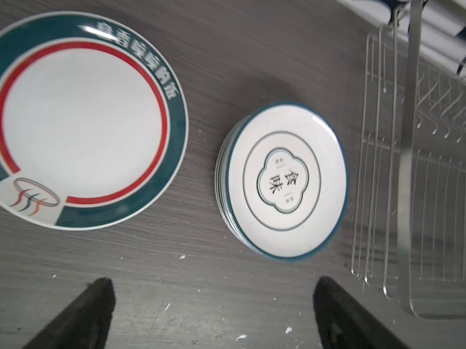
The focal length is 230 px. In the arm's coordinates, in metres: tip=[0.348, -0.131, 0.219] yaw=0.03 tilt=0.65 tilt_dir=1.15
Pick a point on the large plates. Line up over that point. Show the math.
Large plates: at (71, 122)
Going straight down, the gripper lands at: (155, 221)
Error right in the image ≈ -0.092 m
Error up in the image ≈ 0.103 m
Image right, in the arm's axes = (cos(yaw), sin(yaw)) = (cos(0.03), sin(0.03)) = (1.000, 0.030)
Image up, in the arm's axes = (-sin(yaw), cos(yaw)) = (-0.030, 1.000)
Move = error right * image right + error up * image up = -0.092 * (1.000, 0.030) + 0.103 * (-0.030, 1.000) = (-0.095, 0.100) m
Goal = tip + move = (0.348, -0.131) + (-0.095, 0.100) = (0.253, -0.031) m
Length of the move = sqrt((-0.095)^2 + 0.100^2) = 0.138 m
Already lined up (within 0.02 m)? 0.138 >= 0.02, so no
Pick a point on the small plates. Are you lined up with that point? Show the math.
Small plates: at (283, 184)
Going straight down, the gripper lands at: (155, 221)
Error right in the image ≈ 0.163 m
Error up in the image ≈ 0.044 m
Image right, in the arm's axes = (cos(yaw), sin(yaw)) = (cos(0.03), sin(0.03)) = (1.000, 0.030)
Image up, in the arm's axes = (-sin(yaw), cos(yaw)) = (-0.030, 1.000)
Move = error right * image right + error up * image up = 0.163 * (1.000, 0.030) + 0.044 * (-0.030, 1.000) = (0.162, 0.049) m
Goal = tip + move = (0.348, -0.131) + (0.162, 0.049) = (0.510, -0.082) m
Length of the move = sqrt(0.162^2 + 0.049^2) = 0.169 m
Lined up (within 0.02 m)? 0.169 >= 0.02, so no
